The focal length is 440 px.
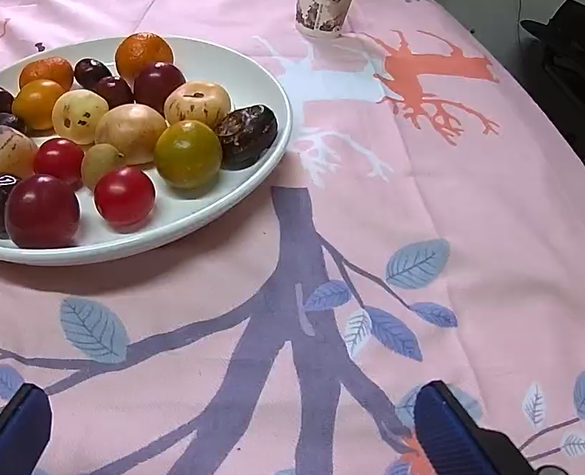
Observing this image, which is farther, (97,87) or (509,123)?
(509,123)

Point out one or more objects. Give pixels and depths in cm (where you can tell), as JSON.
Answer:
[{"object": "white oval plate", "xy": [190, 211]}, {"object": "red tomato", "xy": [125, 196], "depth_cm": 21.5}, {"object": "big dark-red plum", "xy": [43, 211], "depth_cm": 18.8}]

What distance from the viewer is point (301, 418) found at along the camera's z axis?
0.572ft

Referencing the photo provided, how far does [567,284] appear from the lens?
0.240 m

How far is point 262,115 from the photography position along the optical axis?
0.261 meters

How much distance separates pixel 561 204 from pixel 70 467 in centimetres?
34.8

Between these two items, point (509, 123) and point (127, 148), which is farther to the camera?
point (509, 123)

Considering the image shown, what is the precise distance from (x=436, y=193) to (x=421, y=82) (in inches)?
6.38

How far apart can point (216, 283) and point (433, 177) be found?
0.562ft

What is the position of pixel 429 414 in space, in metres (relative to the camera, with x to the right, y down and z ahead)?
(0.038, 0.047, 0.108)

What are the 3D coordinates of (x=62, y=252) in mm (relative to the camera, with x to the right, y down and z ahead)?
(-102, 6, 177)

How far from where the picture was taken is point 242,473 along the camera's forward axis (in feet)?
0.509

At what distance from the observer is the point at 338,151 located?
0.307m

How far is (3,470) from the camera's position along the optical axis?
2.76 inches

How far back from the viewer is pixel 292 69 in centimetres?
39.0

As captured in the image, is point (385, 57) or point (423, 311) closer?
point (423, 311)

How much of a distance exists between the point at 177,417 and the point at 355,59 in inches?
14.57

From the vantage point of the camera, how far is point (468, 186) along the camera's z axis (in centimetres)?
29.3
